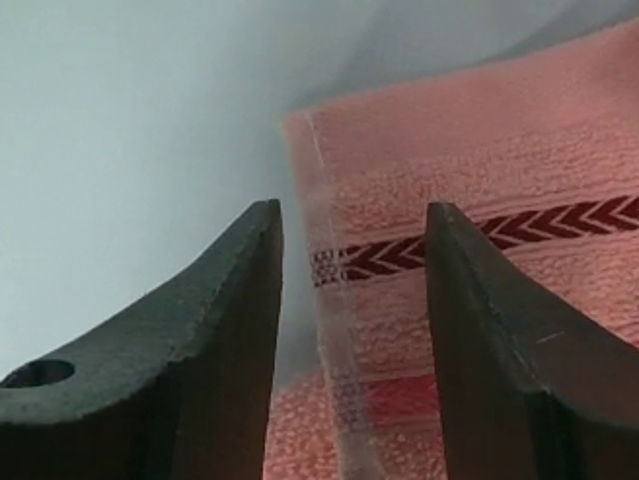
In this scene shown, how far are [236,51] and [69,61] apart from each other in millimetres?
38

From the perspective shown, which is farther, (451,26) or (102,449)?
(451,26)

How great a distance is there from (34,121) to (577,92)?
11.7cm

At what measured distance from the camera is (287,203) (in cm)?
16.7

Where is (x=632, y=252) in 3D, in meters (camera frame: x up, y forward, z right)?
(-0.002, 0.143, 0.060)

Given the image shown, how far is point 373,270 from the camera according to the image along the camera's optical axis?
0.498 feet

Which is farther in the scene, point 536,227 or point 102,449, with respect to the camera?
point 536,227

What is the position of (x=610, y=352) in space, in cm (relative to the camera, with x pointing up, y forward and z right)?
(-1.2, 7.8, 3.0)

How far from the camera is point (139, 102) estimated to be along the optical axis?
17.2cm

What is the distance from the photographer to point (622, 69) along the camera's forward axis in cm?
14.8

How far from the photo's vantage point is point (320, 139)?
157mm

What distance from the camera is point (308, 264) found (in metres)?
0.16

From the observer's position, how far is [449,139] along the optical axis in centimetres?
15.1

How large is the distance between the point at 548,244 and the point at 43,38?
11.9 cm

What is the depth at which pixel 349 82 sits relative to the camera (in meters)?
0.17

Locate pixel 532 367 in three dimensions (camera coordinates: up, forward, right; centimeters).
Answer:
(-1.2, 7.1, 2.0)

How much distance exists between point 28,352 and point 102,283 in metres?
0.02

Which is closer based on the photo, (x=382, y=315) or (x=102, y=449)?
(x=102, y=449)

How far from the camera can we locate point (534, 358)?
2.93 inches

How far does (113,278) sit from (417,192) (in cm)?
7.0

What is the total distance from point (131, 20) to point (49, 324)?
0.07m
